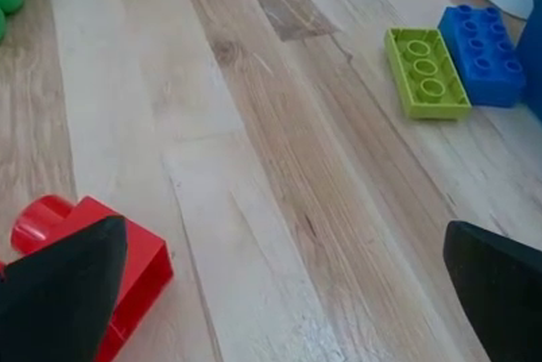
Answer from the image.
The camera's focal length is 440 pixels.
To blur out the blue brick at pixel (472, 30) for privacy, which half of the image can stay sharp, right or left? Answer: left
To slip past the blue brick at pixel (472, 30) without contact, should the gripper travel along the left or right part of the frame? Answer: left
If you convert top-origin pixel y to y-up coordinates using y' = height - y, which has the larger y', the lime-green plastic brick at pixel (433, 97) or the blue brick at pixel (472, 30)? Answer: the blue brick
